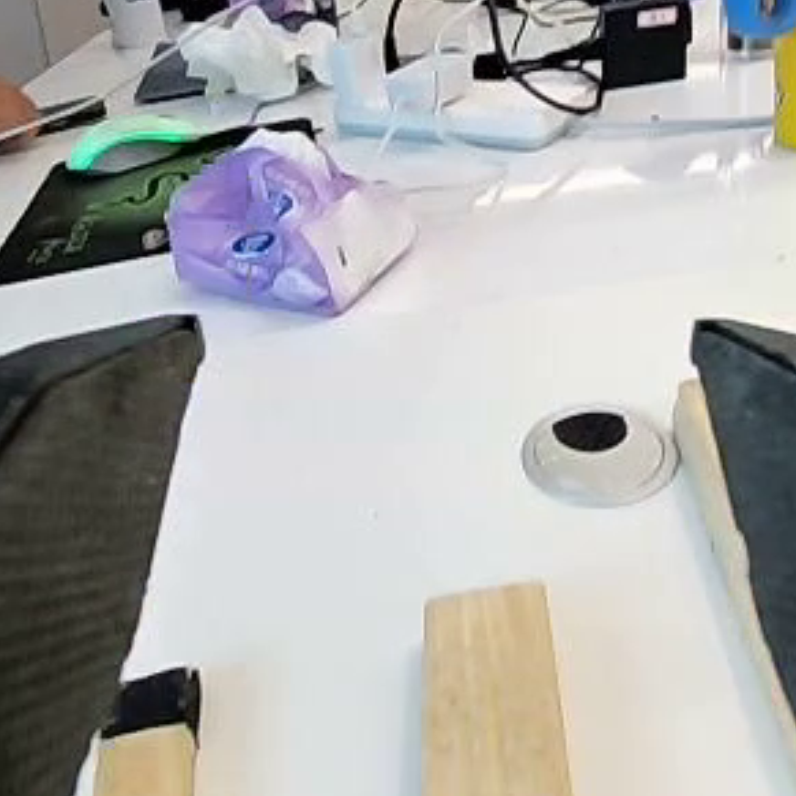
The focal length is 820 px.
From the image, the width of the round grommet is estimated at 5.7cm.
By my estimate, the round grommet is 31.3cm from the camera.
